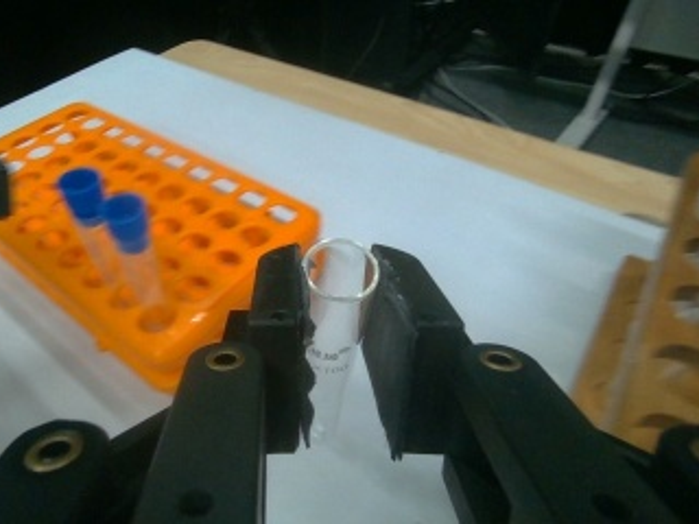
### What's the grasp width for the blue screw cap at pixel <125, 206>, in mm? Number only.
12

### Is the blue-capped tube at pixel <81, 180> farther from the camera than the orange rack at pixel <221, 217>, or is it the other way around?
orange rack

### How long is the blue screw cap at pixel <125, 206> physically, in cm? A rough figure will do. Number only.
2

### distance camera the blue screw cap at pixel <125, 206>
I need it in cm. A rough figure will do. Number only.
17

